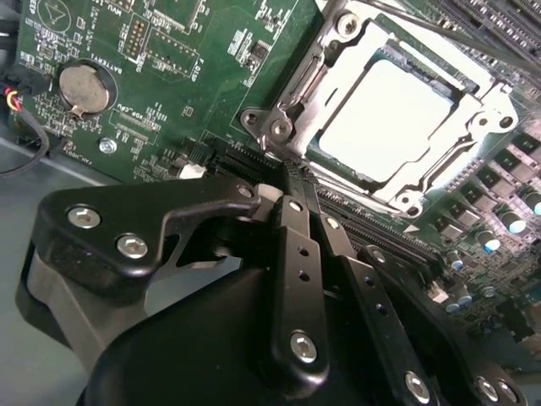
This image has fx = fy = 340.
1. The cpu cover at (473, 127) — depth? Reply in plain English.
The cpu cover at (473, 127) lies at roughly 13.8 centimeters from the camera.
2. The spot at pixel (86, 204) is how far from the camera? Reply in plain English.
The distance between the camera and the spot at pixel (86, 204) comes out to 7.5 centimeters.
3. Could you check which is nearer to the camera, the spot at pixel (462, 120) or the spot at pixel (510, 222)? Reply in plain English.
Checking the spot at pixel (462, 120) against the spot at pixel (510, 222), the one with less depth is the spot at pixel (462, 120).
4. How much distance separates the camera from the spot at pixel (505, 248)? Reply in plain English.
The image puts the spot at pixel (505, 248) at a depth of 18.3 centimeters.
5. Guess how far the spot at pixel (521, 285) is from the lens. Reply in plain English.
Seen from the camera, the spot at pixel (521, 285) lies at a depth of 19.8 centimeters.
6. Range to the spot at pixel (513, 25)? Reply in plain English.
The range from the camera to the spot at pixel (513, 25) is 12.0 centimeters.
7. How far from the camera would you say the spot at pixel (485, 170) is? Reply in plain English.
From the lens, the spot at pixel (485, 170) is about 15.7 centimeters away.
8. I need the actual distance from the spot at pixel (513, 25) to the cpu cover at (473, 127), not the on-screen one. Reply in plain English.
The distance from the spot at pixel (513, 25) to the cpu cover at (473, 127) is 3.7 centimeters.
